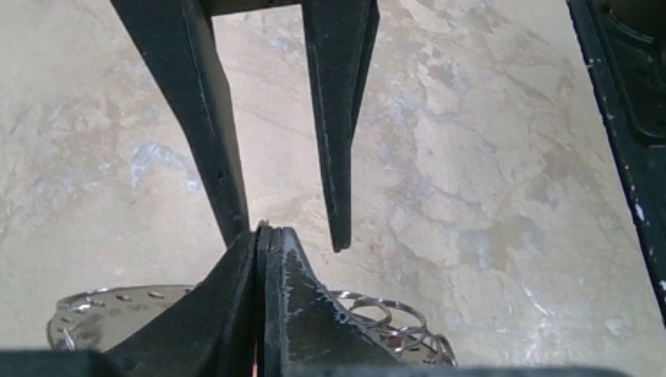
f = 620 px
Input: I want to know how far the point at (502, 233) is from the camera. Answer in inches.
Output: 13.8
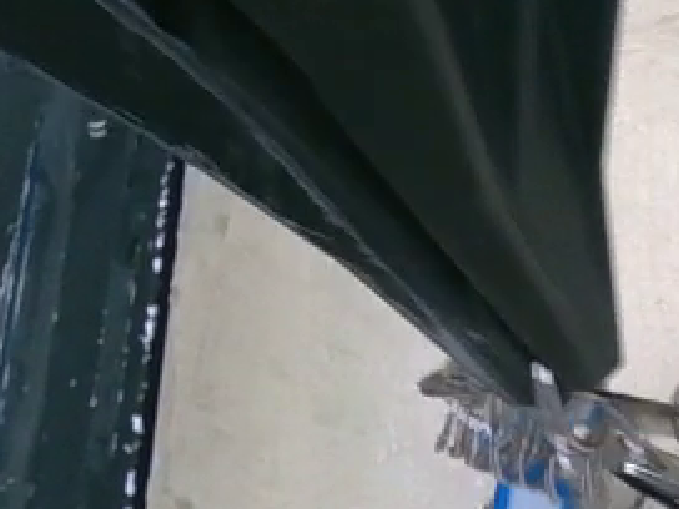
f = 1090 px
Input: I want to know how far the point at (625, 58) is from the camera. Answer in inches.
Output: 13.6
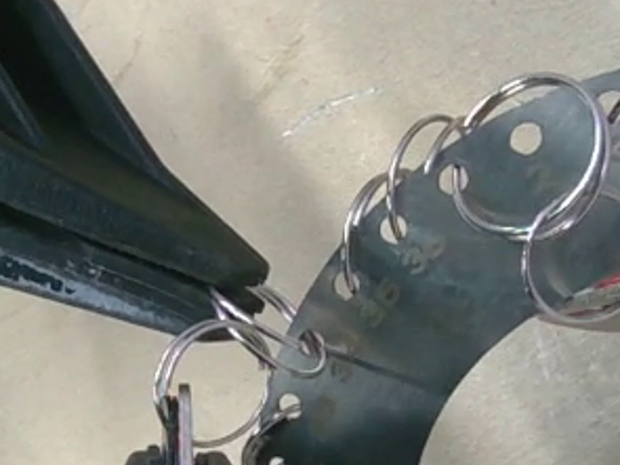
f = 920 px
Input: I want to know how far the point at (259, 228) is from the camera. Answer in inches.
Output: 10.2
